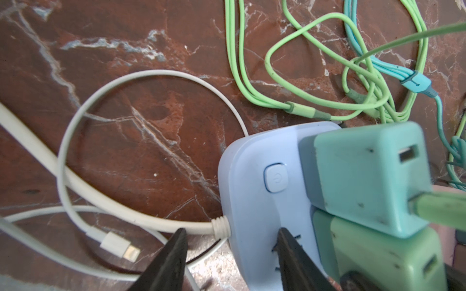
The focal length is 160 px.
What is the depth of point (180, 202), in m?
0.11
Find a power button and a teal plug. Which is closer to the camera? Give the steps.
Power button: at (275, 174), depth ≈ 9.3 cm
Teal plug: at (371, 174), depth ≈ 6.5 cm
Comparison: 6.5 < 9.3
Closer: teal plug
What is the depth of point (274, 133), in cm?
9.4
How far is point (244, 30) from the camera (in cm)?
13.0
